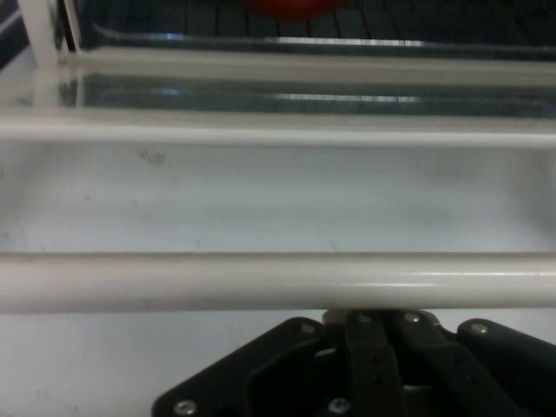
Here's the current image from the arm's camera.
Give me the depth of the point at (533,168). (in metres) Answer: Roughly 0.384 m
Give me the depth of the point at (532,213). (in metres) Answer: Roughly 0.357 m
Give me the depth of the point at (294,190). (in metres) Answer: Roughly 0.354 m
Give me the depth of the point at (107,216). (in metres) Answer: Roughly 0.336 m
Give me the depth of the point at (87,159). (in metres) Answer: Roughly 0.367 m
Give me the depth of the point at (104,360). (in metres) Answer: Roughly 0.284 m
